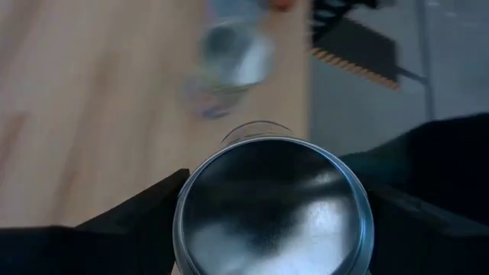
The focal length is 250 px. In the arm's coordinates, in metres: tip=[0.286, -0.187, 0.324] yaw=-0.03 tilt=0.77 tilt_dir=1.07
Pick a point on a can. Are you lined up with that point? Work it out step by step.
Can: pixel (272, 202)
Where the gripper would land if lowered vertically: (269, 183)
Gap right in the image ~ -0.008 m
Gap up in the image ~ -0.009 m
Image right, in the arm's axes = (cos(yaw), sin(yaw)) = (cos(-0.03), sin(-0.03)) = (1.000, -0.030)
Image up, in the arm's axes = (-sin(yaw), cos(yaw)) = (0.030, 1.000)
Move = gap right * image right + gap up * image up = -0.008 * (1.000, -0.030) + (-0.009) * (0.030, 1.000) = (-0.008, -0.009) m
Target = tip + move = (0.286, -0.187) + (-0.008, -0.009) = (0.278, -0.196) m
Length of the move = sqrt((-0.008)**2 + (-0.009)**2) = 0.012 m
Lined up (within 0.02 m)? 0.012 < 0.02, so yes
